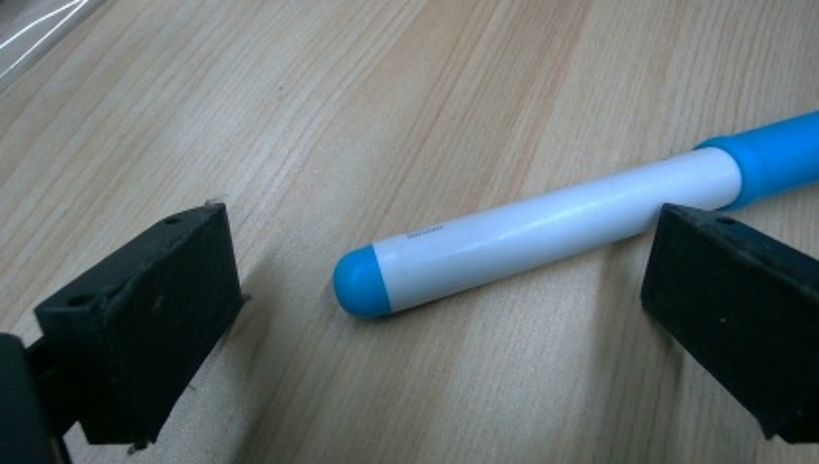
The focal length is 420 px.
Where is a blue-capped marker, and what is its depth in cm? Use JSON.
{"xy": [456, 256], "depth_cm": 8.5}
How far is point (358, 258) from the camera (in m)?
0.084
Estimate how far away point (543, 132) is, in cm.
11.3
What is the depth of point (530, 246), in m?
0.087
